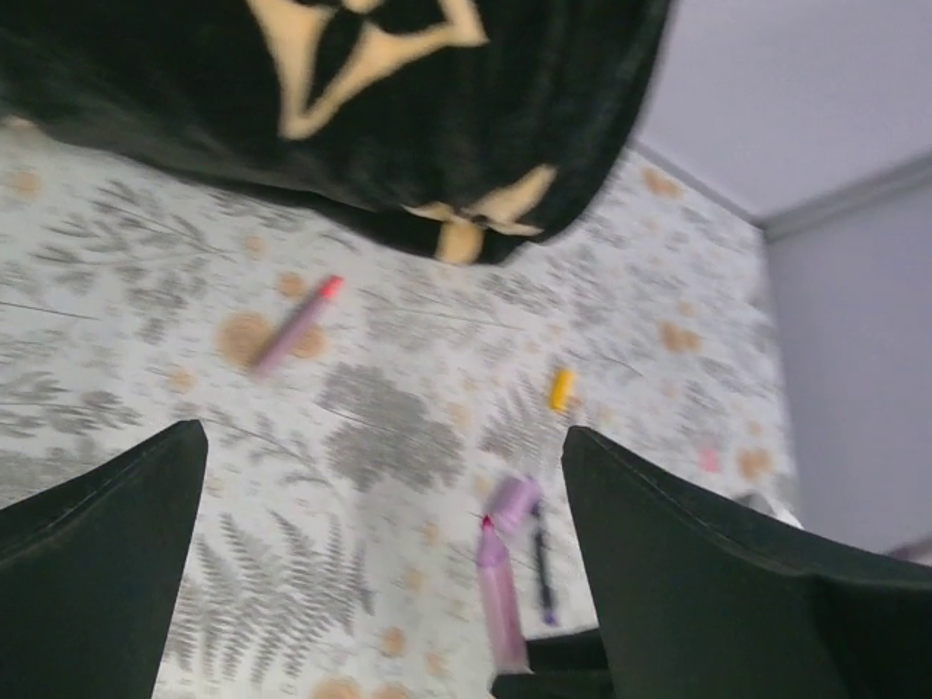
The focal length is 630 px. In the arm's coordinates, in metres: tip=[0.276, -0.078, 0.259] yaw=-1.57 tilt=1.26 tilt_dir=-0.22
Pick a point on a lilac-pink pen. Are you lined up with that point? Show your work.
Lilac-pink pen: pixel (498, 593)
Spot straight below the gripper: (134, 508)
Error right in the picture ≈ 0.170 m
Error up in the picture ≈ -0.043 m
Picture right, in the arm's axes = (cos(yaw), sin(yaw)) = (cos(-1.57), sin(-1.57)) = (0.001, -1.000)
Picture up, in the arm's axes = (-sin(yaw), cos(yaw)) = (1.000, 0.001)
Move = error right × picture right + error up × picture up = 0.170 × (0.001, -1.000) + (-0.043) × (1.000, 0.001) = (-0.043, -0.170) m
New position = tip + move = (0.276, -0.078) + (-0.043, -0.170) = (0.233, -0.248) m
Distance to move = √((-0.043)² + (-0.170)²) = 0.175 m
Lined up (within 0.02 m)? 0.175 ≥ 0.02, so no
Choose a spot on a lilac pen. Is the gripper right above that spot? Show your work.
Lilac pen: pixel (296, 326)
Spot straight below the gripper: (134, 508)
Error right in the picture ≈ 0.088 m
Error up in the picture ≈ 0.125 m
Picture right, in the arm's axes = (cos(yaw), sin(yaw)) = (cos(-1.57), sin(-1.57)) = (0.001, -1.000)
Picture up, in the arm's axes = (-sin(yaw), cos(yaw)) = (1.000, 0.001)
Move = error right × picture right + error up × picture up = 0.088 × (0.001, -1.000) + 0.125 × (1.000, 0.001) = (0.125, -0.088) m
New position = tip + move = (0.276, -0.078) + (0.125, -0.088) = (0.401, -0.166) m
Distance to move = √(0.125² + (-0.088)²) = 0.153 m
Lined up (within 0.02 m)? 0.153 ≥ 0.02, so no
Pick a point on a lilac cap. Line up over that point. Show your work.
Lilac cap: pixel (519, 494)
Spot straight below the gripper: (134, 508)
Error right in the picture ≈ 0.295 m
Error up in the picture ≈ 0.026 m
Picture right, in the arm's axes = (cos(yaw), sin(yaw)) = (cos(-1.57), sin(-1.57)) = (0.001, -1.000)
Picture up, in the arm's axes = (-sin(yaw), cos(yaw)) = (1.000, 0.001)
Move = error right × picture right + error up × picture up = 0.295 × (0.001, -1.000) + 0.026 × (1.000, 0.001) = (0.026, -0.295) m
New position = tip + move = (0.276, -0.078) + (0.026, -0.295) = (0.302, -0.373) m
Distance to move = √(0.026² + (-0.295)²) = 0.296 m
Lined up before moving (within 0.02 m)? 0.296 ≥ 0.02, so no
